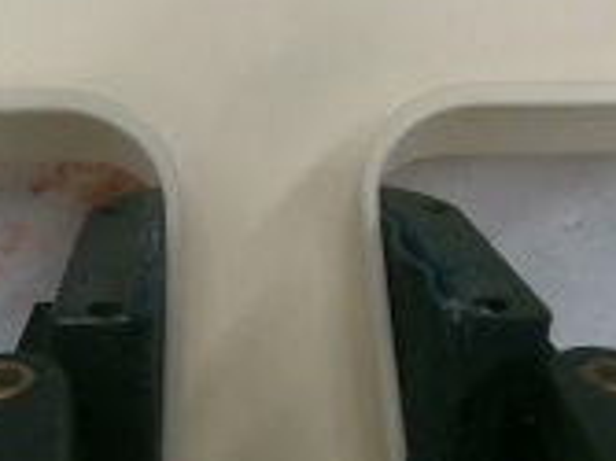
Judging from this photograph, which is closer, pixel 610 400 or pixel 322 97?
pixel 610 400

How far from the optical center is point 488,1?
0.400ft

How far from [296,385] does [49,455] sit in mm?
46

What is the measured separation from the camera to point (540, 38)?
4.75 inches

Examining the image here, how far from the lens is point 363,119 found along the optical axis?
0.373 feet

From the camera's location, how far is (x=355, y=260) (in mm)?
104

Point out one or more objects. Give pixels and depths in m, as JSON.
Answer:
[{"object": "dustpan", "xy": [256, 35], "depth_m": 0.117}]

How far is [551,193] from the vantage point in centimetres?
13.6

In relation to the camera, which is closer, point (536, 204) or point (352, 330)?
point (352, 330)

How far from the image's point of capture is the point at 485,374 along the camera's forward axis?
74 mm

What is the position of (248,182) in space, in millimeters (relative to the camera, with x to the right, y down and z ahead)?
(-8, -6, 109)

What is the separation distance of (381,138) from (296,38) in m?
0.026

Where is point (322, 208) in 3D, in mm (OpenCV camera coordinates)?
(2, -3, 109)

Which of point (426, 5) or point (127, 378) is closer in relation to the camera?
point (127, 378)

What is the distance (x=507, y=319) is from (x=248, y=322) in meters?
0.039

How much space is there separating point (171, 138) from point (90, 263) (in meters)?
0.033

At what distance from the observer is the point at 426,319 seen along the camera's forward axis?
8.1 cm

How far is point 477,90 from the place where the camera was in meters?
0.097
